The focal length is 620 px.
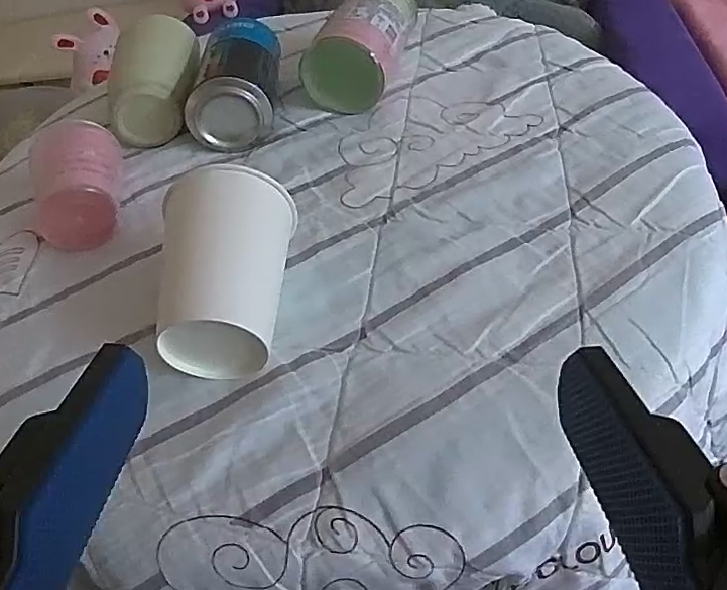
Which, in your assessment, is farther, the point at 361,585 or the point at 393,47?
the point at 393,47

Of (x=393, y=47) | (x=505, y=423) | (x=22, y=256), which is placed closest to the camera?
(x=505, y=423)

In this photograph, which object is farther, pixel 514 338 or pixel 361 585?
pixel 514 338

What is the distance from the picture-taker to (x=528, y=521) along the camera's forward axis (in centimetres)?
24.0

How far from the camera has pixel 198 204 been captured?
0.296 meters

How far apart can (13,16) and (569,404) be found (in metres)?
2.092

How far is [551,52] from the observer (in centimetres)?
49.6

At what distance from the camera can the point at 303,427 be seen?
276mm

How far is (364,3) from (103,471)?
45.2cm

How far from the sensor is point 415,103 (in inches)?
18.24

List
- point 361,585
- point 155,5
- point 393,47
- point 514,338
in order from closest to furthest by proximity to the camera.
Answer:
point 361,585, point 514,338, point 393,47, point 155,5

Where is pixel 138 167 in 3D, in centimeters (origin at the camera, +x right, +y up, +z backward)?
(-17.0, 9.2, -44.2)

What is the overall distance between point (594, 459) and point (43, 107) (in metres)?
1.346

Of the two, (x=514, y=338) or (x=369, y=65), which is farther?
(x=369, y=65)

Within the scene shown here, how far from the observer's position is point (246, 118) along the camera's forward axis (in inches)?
16.70

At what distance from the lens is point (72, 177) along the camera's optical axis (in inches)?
14.03

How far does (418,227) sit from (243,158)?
15.4cm

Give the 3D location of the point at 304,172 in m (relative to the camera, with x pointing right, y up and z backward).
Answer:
(-0.040, 0.082, -0.415)

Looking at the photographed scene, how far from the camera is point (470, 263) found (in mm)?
333

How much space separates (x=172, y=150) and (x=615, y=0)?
2.735ft

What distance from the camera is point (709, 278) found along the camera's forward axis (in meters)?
0.313

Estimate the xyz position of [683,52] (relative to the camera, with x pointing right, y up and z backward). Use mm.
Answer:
(467, 331, -764)

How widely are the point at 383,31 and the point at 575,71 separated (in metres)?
0.164
